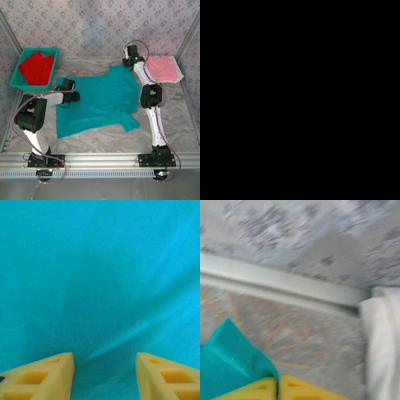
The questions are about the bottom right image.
The along-axis distance from the fingertips to the metal rail at (x=240, y=277) works out to 10.9 cm.
Relative to the gripper, the metal rail at (x=240, y=277) is on the left.
To point straight at the metal rail at (x=240, y=277), the robot's hand shifts in its camera picture up.
